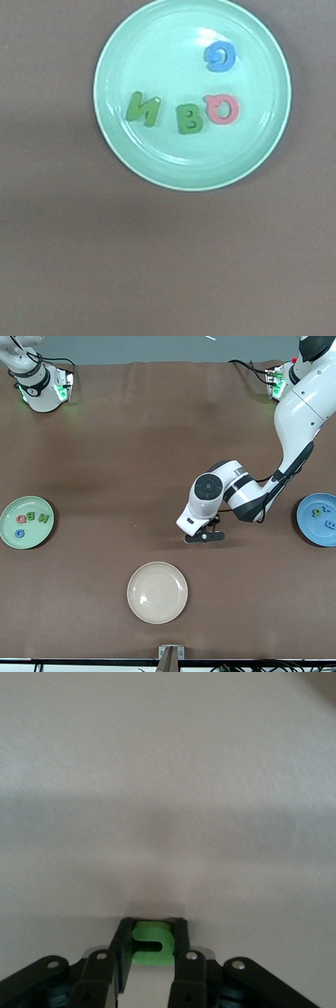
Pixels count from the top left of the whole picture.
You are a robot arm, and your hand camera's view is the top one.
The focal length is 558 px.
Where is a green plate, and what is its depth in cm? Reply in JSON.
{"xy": [194, 165], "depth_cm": 58.6}
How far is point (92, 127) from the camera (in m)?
0.59
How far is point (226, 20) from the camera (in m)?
0.56
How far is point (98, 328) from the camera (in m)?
0.63
